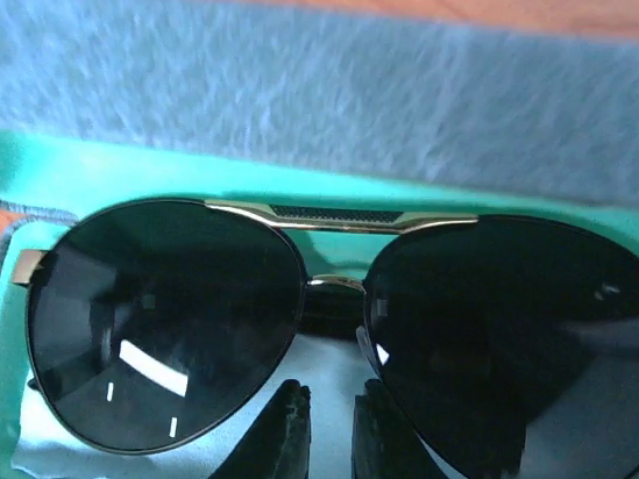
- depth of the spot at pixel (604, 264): 0.080 m.
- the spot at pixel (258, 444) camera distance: 0.065 m.
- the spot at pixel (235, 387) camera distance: 0.091 m.
